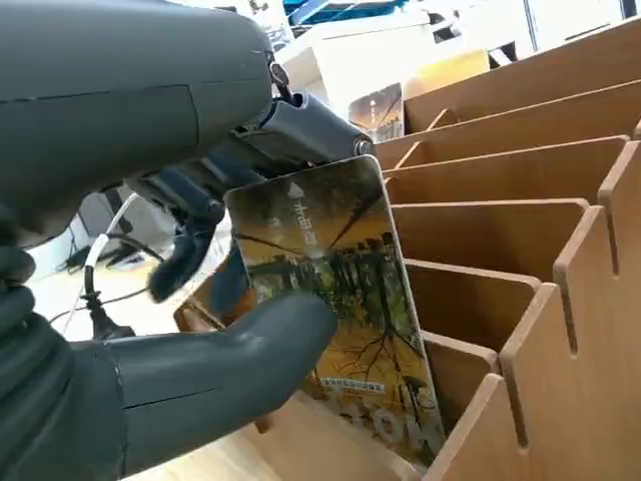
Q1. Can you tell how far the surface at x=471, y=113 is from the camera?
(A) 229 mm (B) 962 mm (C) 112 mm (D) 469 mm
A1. A

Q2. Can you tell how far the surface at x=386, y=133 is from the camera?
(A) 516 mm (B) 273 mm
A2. B

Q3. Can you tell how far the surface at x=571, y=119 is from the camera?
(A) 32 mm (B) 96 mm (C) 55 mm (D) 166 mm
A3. D

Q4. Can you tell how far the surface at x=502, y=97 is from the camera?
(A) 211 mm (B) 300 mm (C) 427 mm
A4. A

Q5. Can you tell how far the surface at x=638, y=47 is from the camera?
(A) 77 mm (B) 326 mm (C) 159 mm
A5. C

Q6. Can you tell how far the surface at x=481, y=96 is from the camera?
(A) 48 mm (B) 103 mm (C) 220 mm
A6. C

